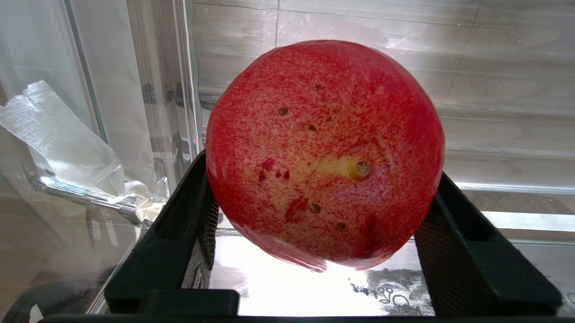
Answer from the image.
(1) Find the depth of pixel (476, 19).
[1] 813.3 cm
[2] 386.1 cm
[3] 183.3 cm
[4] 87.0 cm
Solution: [4] 87.0 cm
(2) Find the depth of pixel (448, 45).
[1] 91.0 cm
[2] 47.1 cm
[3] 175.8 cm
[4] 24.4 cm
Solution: [1] 91.0 cm
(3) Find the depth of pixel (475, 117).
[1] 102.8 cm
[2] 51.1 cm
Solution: [1] 102.8 cm
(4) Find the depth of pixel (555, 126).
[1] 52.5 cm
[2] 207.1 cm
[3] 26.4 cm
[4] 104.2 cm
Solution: [4] 104.2 cm
